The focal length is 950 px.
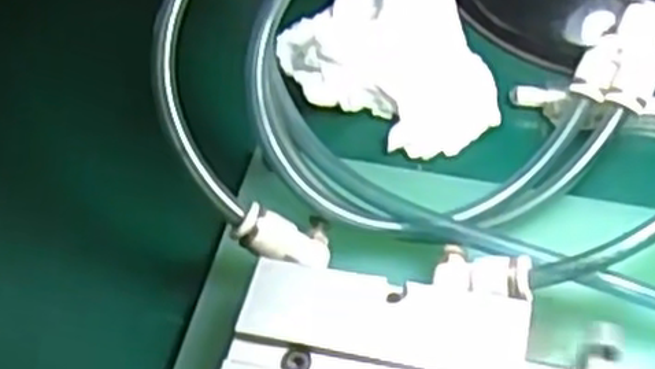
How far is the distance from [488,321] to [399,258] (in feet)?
0.130

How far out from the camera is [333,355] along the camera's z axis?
0.244 meters

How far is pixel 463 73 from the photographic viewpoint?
321 mm

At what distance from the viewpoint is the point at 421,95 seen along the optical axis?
314 millimetres

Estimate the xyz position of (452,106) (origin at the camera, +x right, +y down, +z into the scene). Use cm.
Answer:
(4.2, -2.6, 31.4)

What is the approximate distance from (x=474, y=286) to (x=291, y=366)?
0.053 meters

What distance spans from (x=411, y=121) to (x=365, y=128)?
0.016 m

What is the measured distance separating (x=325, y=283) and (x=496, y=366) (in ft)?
0.167

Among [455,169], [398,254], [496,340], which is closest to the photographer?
[496,340]

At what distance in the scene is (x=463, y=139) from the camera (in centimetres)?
31.2

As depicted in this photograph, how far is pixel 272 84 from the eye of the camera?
0.930 ft

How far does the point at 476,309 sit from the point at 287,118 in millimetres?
80

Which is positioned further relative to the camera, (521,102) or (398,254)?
(521,102)

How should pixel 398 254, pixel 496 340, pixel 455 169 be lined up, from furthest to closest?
1. pixel 455 169
2. pixel 398 254
3. pixel 496 340

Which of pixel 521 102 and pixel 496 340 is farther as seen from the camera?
pixel 521 102

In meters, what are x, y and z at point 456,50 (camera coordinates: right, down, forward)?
(0.046, -0.048, 0.331)

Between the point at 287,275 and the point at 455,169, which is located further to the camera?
the point at 455,169

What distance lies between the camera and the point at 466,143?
31.2 centimetres

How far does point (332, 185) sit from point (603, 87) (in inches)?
3.55

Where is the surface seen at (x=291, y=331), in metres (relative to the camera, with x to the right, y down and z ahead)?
(-0.009, 0.038, 0.246)

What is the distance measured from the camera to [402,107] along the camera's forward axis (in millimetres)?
312

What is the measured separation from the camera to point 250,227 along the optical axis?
0.258 m

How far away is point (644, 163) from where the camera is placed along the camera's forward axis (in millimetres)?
309
